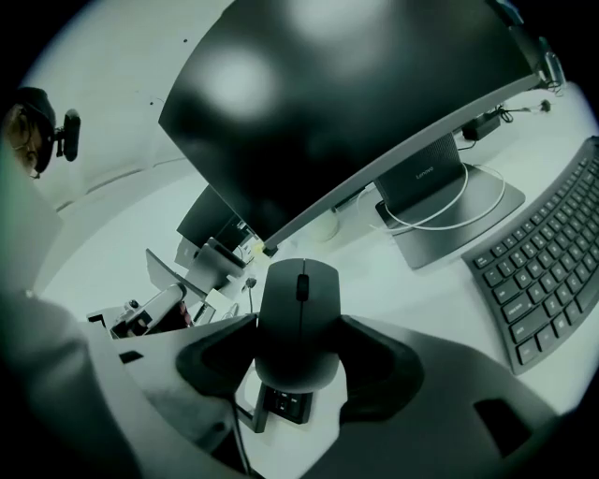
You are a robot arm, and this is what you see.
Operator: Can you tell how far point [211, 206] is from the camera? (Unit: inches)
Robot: 28.0 inches
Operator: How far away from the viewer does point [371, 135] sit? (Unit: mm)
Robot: 108 millimeters
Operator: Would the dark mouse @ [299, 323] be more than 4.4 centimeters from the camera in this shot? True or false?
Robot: true
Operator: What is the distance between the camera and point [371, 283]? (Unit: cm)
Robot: 18.8 centimeters
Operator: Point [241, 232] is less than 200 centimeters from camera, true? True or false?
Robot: true
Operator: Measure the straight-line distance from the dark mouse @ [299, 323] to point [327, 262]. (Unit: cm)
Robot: 21.0 centimeters
